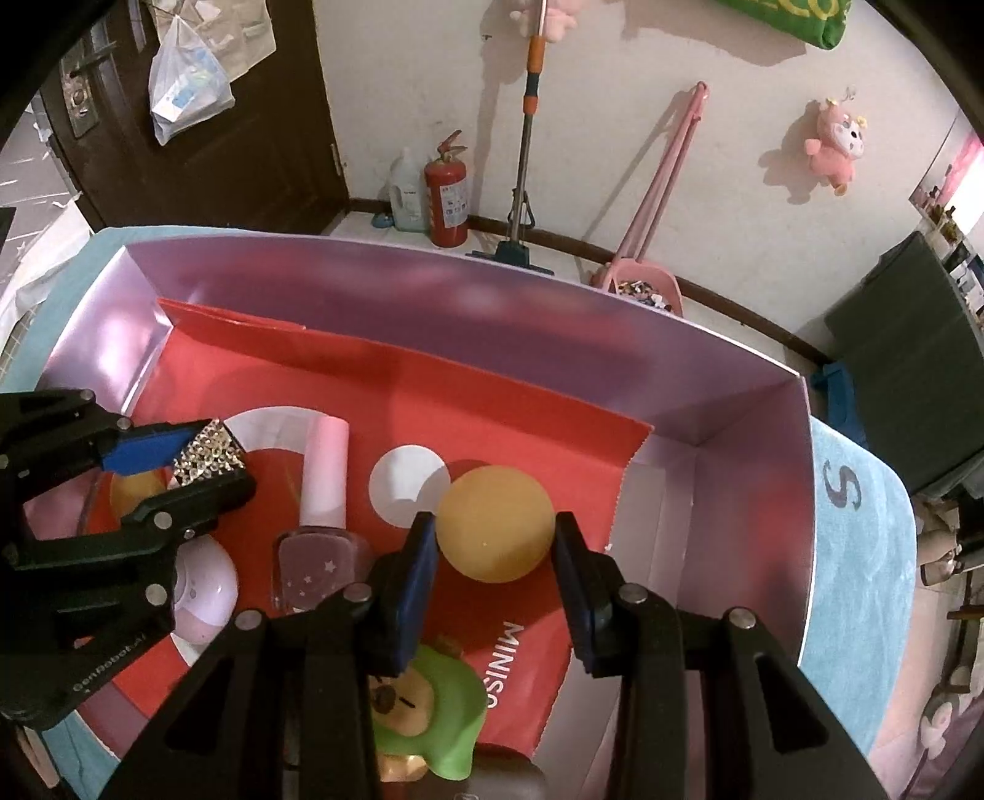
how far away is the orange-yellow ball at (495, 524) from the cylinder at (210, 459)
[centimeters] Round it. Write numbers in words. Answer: eleven centimetres
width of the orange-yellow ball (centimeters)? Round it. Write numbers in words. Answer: four centimetres
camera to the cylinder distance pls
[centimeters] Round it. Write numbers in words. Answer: twelve centimetres
